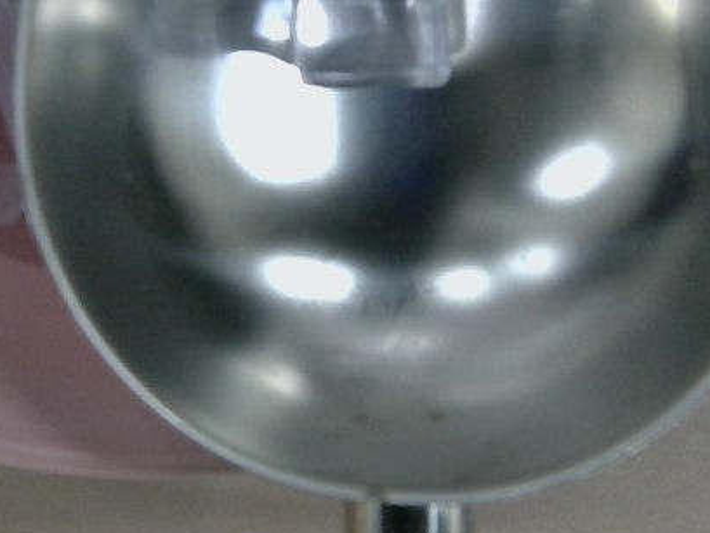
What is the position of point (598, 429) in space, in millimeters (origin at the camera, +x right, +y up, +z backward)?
(30, -20, -101)

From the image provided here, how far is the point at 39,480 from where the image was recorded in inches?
8.07

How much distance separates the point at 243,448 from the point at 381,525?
1.9 cm

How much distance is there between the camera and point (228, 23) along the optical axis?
0.110 m

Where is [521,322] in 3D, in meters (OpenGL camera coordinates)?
(0.022, -0.007, -0.108)

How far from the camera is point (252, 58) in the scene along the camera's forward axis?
111mm

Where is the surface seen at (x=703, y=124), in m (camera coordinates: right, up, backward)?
(0.045, 0.018, -0.105)

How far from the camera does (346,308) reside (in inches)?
4.34

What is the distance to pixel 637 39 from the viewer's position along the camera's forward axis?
106 millimetres

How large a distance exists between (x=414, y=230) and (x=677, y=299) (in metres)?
0.035

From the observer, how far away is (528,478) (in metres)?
0.100

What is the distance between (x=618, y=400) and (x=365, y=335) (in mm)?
33

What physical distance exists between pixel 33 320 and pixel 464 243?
0.067 m

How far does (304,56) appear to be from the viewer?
0.362 feet

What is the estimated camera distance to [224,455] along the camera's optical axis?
98mm

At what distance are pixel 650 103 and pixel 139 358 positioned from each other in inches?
2.90

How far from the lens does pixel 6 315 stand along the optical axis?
4.87 inches
